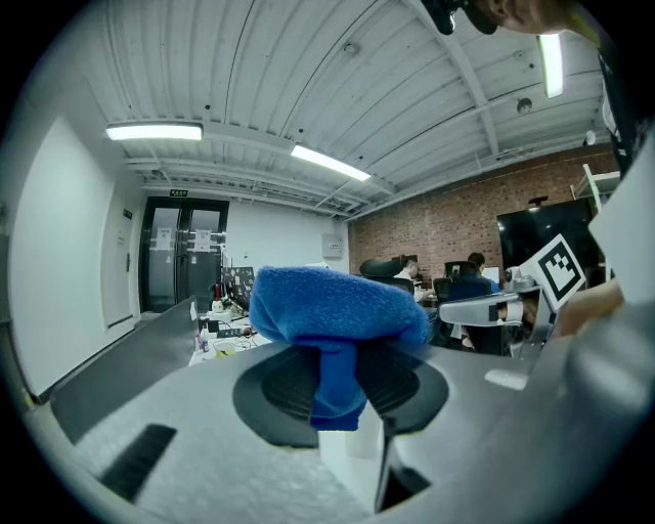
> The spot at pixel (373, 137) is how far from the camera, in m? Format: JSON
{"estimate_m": 1.80}
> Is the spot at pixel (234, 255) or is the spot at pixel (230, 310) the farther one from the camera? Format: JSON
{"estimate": "spot at pixel (234, 255)"}
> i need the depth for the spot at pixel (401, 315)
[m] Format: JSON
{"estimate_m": 0.08}
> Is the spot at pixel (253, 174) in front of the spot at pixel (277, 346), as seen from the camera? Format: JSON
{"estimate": false}
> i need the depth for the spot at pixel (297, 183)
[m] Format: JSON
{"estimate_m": 2.74}
